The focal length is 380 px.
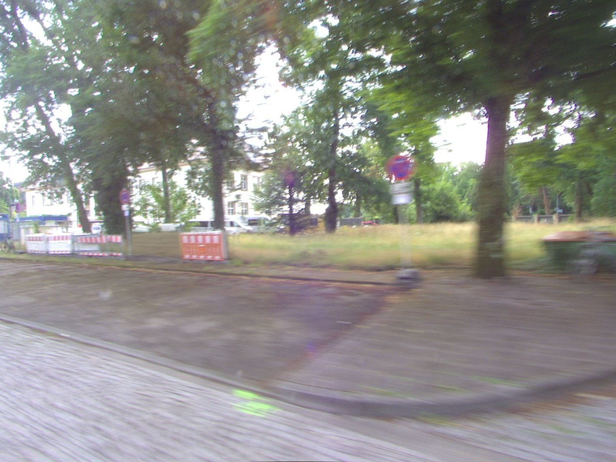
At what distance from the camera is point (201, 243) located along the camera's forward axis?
44.9 feet

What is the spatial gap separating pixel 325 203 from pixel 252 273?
31.2 meters

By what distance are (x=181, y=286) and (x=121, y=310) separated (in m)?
2.41

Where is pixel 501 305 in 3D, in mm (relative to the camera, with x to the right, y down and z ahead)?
(3143, 1171, 6230)

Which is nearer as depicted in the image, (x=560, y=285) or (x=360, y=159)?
(x=560, y=285)

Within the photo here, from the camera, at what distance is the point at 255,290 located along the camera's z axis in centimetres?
866

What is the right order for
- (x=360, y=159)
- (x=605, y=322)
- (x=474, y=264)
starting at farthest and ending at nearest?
1. (x=360, y=159)
2. (x=474, y=264)
3. (x=605, y=322)

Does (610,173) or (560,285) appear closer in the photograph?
(560,285)

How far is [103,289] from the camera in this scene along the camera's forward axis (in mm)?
9325

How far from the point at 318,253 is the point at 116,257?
32.1ft

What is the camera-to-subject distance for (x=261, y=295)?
8018 mm

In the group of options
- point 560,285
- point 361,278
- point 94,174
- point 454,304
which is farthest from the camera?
point 94,174

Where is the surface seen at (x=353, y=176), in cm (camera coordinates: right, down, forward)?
(420, -489, 3563)

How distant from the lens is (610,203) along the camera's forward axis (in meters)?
35.5

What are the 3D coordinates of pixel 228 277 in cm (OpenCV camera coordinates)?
(-234, 130, 1107)

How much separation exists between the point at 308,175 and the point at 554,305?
31818 mm

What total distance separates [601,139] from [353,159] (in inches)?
924

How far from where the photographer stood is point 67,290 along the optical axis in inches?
364

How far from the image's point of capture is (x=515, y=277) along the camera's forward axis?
352 inches

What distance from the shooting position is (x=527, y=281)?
8267 millimetres

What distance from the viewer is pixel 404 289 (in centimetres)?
833

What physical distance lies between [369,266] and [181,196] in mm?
20910

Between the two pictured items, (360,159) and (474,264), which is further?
(360,159)
